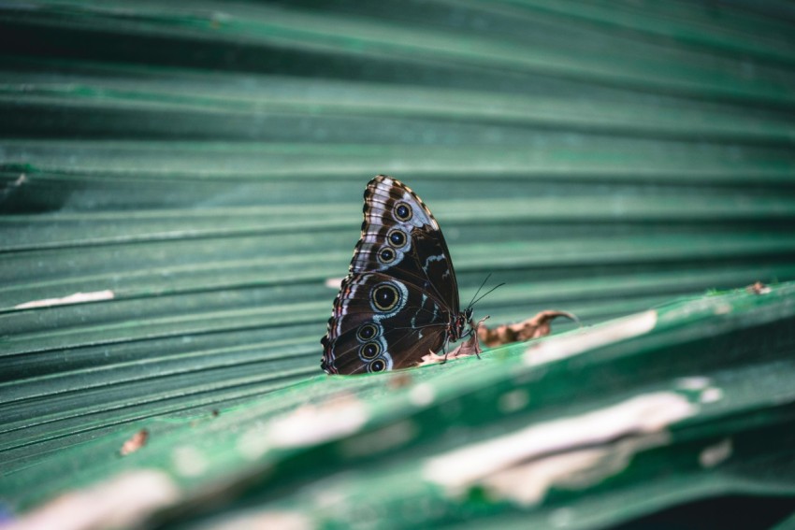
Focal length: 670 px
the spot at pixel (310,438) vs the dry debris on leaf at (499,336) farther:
The dry debris on leaf at (499,336).
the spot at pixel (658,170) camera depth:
0.341 metres.
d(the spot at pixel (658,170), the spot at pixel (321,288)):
0.182 metres.
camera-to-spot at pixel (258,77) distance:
0.307 metres.
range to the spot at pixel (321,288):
0.292 metres.
